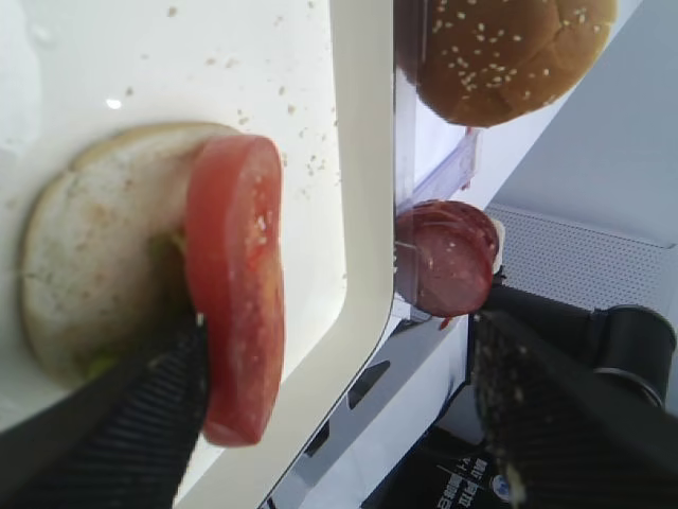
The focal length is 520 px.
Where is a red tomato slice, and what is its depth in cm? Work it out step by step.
Pixel: (234, 270)
Opposite edges: (232, 136), (236, 444)
Size in pixels = √((236 − 232)² + (444 − 136)²) = 308 px
Physical size ≈ 8.2 cm
Distance = focal length × physical size ÷ size in pixels = 520 × 8.2 ÷ 308 = 13.8 cm
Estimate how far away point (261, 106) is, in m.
0.183
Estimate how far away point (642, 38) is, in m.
1.412
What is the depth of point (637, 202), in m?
1.555
